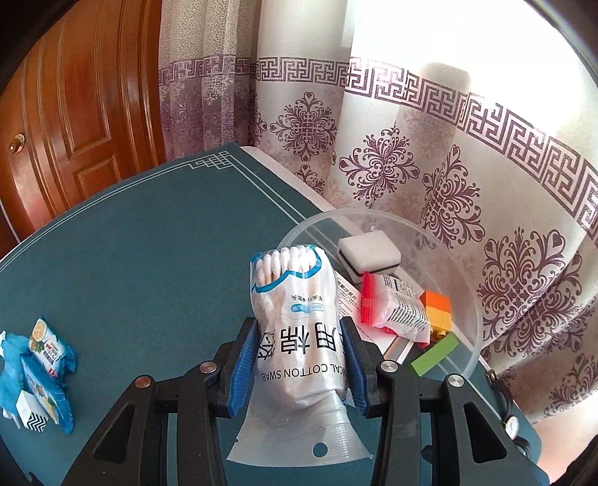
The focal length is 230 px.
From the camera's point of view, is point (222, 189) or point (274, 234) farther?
point (222, 189)

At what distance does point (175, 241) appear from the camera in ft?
0.811

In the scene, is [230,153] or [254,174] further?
[230,153]

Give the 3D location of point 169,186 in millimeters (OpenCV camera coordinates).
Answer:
(-217, -127, 320)

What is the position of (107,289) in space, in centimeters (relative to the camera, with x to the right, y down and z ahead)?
(-21.7, 3.0, 19.0)

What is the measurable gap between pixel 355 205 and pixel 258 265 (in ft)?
0.752

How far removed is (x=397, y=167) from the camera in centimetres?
30.4

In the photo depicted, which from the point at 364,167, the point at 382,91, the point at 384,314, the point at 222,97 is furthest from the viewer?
the point at 222,97

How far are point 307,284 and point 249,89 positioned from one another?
56.2 cm

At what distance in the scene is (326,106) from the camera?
355 millimetres

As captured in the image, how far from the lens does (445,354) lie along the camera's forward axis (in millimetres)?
161

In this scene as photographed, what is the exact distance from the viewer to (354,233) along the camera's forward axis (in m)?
0.276

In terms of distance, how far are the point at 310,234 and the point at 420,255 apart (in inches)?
5.69

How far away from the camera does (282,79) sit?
30.6cm

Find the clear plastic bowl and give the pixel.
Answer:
(473,359)

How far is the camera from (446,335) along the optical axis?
174 mm

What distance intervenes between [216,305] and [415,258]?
23.9 cm

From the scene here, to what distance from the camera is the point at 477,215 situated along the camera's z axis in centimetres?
19.8
